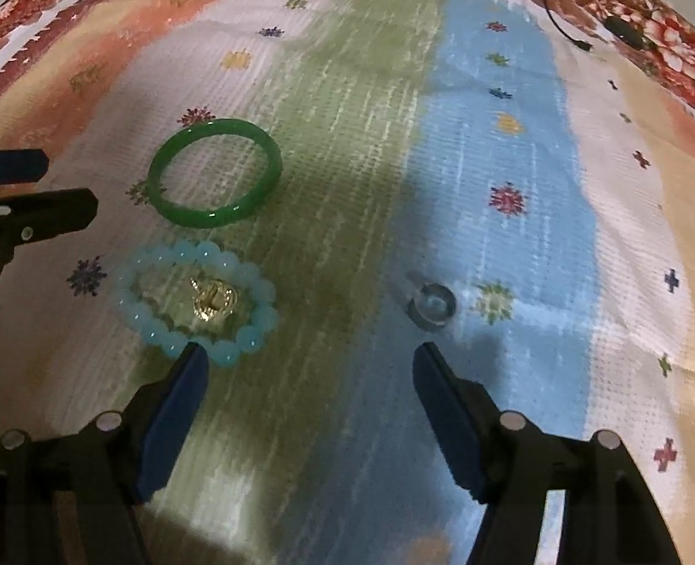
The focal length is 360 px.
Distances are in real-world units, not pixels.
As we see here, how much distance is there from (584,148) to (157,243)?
0.921 feet

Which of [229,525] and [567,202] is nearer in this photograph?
[229,525]

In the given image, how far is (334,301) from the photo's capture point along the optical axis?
0.508ft

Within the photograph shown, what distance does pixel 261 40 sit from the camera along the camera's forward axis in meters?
0.223

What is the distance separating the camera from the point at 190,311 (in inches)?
5.70

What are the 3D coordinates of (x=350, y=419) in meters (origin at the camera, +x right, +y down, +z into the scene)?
(0.002, 0.054, 0.135)

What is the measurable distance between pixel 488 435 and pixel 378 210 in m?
0.123

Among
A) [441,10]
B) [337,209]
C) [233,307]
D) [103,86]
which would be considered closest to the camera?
[233,307]

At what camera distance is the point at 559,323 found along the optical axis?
0.156 m

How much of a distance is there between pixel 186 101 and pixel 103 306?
141 millimetres

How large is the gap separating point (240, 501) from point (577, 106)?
344 mm

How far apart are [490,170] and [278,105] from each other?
132 mm

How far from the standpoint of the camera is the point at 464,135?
19.8 cm

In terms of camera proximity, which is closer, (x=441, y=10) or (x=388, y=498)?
(x=388, y=498)

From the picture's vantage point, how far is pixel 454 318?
155 millimetres

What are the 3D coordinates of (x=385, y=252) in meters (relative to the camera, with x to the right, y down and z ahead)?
(0.018, -0.014, 0.166)

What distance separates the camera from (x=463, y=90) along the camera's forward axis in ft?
0.713

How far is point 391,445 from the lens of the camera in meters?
0.132

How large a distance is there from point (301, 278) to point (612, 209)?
0.204 meters

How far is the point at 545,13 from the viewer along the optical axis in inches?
12.26

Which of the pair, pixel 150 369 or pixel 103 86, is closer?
pixel 150 369

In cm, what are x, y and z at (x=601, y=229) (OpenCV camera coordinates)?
(15.7, -2.9, 18.0)

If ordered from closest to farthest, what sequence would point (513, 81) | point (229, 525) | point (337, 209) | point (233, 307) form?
point (229, 525) → point (233, 307) → point (337, 209) → point (513, 81)
